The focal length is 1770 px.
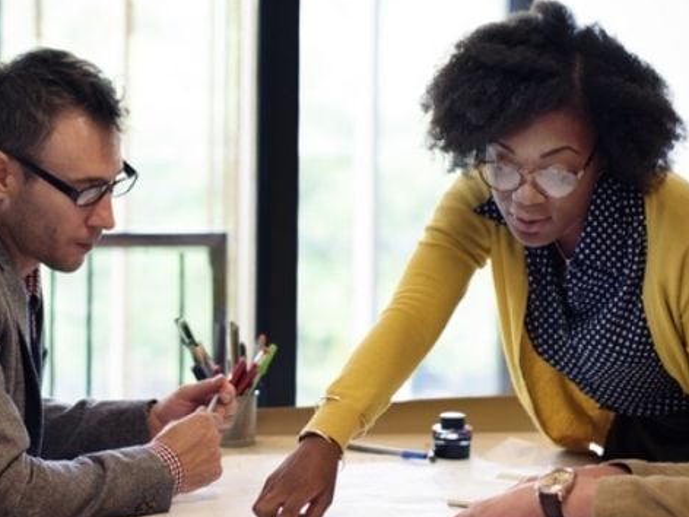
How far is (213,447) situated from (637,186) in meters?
0.68

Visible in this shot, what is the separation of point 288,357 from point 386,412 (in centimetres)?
53

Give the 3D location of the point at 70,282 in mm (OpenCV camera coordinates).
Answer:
(-508, 45, 3267)

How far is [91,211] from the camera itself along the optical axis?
6.90 feet

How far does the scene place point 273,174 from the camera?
3209 mm

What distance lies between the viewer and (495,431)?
272 cm

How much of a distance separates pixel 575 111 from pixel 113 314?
121 centimetres

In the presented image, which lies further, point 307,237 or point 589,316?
point 307,237

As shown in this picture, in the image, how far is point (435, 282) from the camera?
2.54 metres

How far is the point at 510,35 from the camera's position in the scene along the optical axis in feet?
7.87

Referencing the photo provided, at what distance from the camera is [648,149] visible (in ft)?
7.70

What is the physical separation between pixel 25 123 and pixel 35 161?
1.9 inches

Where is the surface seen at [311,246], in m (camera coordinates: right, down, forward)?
(-0.06, -0.02, 3.30)

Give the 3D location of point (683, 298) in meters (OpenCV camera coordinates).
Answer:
(0.42, 0.05, 2.28)

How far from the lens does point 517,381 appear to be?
2573mm

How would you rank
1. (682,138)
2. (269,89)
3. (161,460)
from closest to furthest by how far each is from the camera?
1. (161,460)
2. (682,138)
3. (269,89)

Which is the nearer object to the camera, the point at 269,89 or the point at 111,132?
the point at 111,132

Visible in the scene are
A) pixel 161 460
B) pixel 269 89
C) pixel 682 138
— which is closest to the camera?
pixel 161 460

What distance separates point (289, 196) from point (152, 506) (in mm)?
1274

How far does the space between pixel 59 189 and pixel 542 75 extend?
0.67 m

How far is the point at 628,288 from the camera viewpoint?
7.76 ft

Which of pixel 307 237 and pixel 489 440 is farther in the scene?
pixel 307 237

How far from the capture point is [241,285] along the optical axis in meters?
3.25
